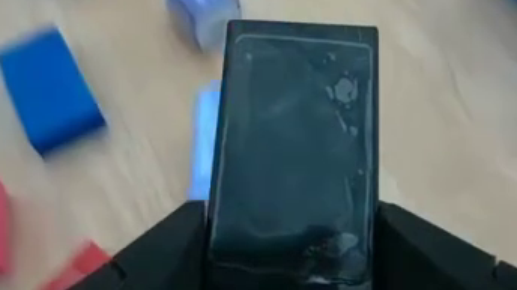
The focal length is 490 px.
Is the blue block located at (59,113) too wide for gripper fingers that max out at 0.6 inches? Yes.
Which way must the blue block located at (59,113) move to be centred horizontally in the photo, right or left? Right.
